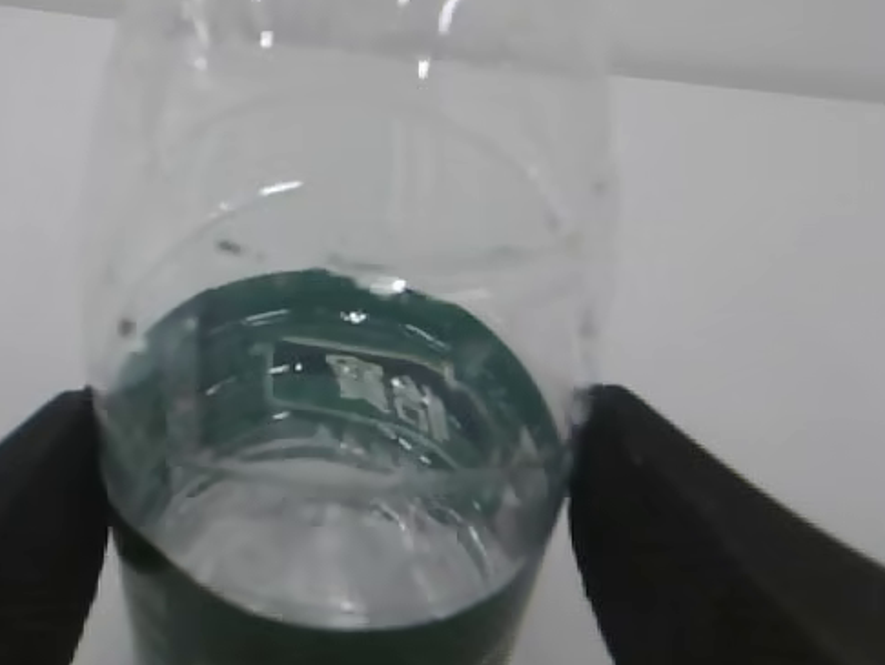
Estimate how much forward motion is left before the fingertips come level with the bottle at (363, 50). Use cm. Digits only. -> 29.8
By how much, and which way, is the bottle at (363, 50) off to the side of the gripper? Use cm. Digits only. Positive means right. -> 1.8
